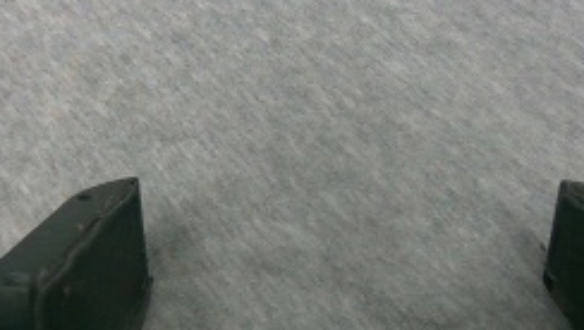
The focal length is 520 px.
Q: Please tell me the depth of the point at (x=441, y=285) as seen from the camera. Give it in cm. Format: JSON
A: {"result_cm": 9.9}
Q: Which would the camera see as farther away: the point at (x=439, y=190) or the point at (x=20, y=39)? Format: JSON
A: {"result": "point at (x=20, y=39)"}
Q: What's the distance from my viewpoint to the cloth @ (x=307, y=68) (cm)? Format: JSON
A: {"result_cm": 12.4}
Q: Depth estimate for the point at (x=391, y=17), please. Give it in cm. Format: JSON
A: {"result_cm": 13.1}
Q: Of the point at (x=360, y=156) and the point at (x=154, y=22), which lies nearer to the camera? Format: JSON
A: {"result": "point at (x=360, y=156)"}
